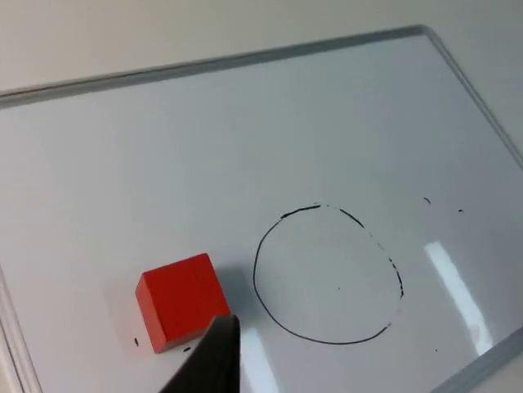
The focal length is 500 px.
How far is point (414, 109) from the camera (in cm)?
59.3
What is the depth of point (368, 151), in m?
0.534
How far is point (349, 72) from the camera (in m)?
0.584
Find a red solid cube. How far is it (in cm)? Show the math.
Position in the image: (181, 299)
Endpoints: (142, 316), (221, 288)
Span in the image = √((221 - 142)² + (316 - 288)²) = 84 px
True span ≈ 6.3 cm
Depth = focal length × true span / span in the image = 500 × 6.3 / 84 = 37.5 cm
